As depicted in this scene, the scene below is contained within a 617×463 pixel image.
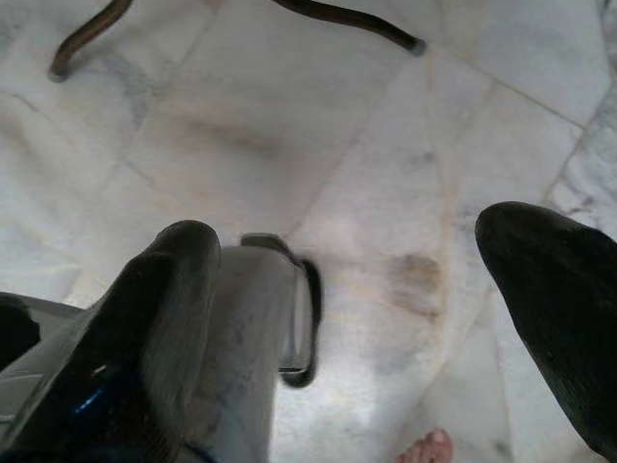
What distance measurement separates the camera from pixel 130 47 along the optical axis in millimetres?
663

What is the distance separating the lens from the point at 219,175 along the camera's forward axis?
0.646 m

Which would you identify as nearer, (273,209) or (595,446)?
(595,446)

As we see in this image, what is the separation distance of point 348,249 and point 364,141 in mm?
179

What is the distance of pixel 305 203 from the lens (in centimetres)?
63.9

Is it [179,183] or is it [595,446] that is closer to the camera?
[595,446]

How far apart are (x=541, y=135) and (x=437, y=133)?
0.171 m

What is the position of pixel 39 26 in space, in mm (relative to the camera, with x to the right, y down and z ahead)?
(-465, -353, 673)

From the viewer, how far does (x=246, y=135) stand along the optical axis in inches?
25.42

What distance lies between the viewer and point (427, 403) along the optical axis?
0.624m

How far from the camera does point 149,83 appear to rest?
65.9 cm

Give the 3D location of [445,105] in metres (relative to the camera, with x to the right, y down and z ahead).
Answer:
(0.225, -0.206, 0.638)

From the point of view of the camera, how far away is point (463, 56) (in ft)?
2.102

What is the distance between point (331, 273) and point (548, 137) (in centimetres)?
42.0

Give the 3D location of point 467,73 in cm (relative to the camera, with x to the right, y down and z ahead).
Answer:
(26.1, -26.0, 64.0)

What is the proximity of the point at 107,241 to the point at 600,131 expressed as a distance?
0.836 meters

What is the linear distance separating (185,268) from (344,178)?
0.577 m

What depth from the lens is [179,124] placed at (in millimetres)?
653

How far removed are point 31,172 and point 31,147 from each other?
4.4 cm

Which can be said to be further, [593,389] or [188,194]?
[188,194]

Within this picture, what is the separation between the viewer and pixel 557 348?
0.073 meters
